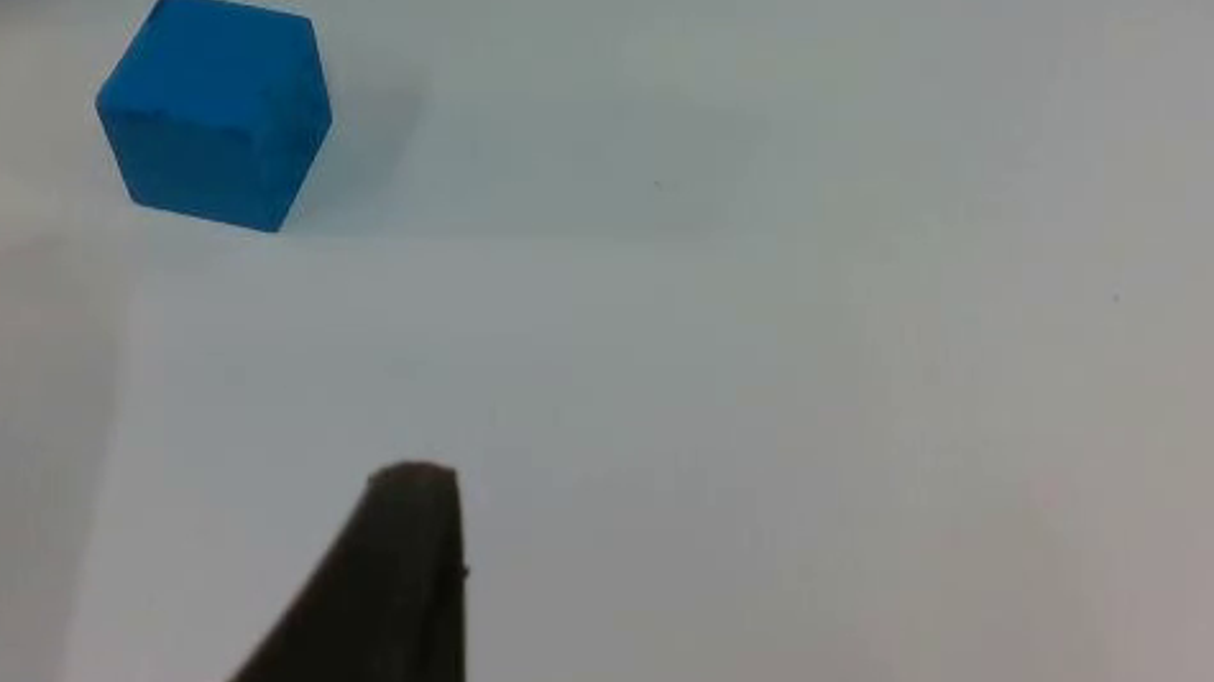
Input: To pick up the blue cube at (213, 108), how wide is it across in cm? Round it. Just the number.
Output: 7
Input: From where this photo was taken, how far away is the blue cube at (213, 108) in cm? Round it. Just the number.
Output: 45
